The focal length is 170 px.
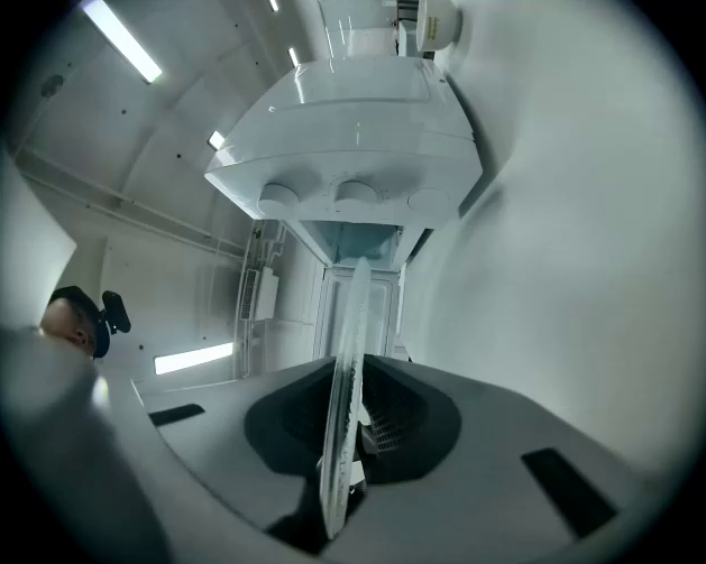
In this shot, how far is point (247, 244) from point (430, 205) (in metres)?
3.007

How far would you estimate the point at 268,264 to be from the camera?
9.046 feet

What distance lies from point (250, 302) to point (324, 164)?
10.145ft

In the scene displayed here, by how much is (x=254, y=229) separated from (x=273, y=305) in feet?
4.550

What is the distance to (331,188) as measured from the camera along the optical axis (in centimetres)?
13.3

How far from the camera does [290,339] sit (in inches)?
116.06

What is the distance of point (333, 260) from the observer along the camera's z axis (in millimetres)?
506

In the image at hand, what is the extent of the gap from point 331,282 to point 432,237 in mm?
329

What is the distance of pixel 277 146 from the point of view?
0.098 m

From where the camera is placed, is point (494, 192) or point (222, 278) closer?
point (494, 192)

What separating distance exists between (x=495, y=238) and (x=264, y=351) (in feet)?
12.000

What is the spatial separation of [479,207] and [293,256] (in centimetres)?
305.3

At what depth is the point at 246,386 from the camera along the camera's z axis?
6.4cm

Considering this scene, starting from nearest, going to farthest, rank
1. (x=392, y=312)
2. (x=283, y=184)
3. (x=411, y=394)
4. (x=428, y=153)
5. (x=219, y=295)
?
1. (x=411, y=394)
2. (x=428, y=153)
3. (x=283, y=184)
4. (x=392, y=312)
5. (x=219, y=295)

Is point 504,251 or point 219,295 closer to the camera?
point 504,251

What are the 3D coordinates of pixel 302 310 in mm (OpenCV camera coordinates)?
(-898, 500, 2934)

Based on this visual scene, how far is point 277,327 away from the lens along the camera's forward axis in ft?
9.680

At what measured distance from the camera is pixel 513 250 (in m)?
0.092

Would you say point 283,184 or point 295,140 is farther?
point 283,184

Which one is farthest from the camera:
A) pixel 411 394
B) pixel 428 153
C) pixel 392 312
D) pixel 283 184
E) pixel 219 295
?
pixel 219 295

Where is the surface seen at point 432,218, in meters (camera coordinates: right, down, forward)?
(0.080, -0.064, 0.154)

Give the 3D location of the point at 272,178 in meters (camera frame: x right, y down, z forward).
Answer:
(-0.069, -0.088, 0.123)

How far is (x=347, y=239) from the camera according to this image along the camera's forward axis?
1.734 ft
